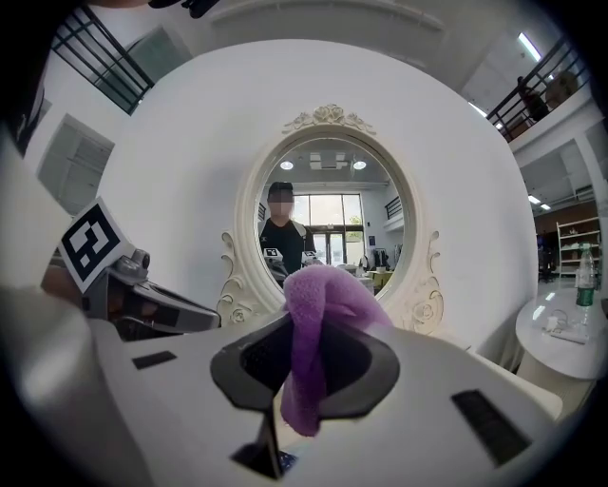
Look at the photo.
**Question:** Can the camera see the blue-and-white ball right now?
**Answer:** Nope.

**Question:** Range to the spot at pixel [195, 218]?
**Answer:** 410 millimetres.

**Question:** How far is the purple cloth from where the picture was taken?
**Answer:** 87 millimetres.

**Question:** Would you say the spot at pixel [311, 322] or the spot at pixel [295, 128] is farther from the camera?
**Answer:** The spot at pixel [295, 128].

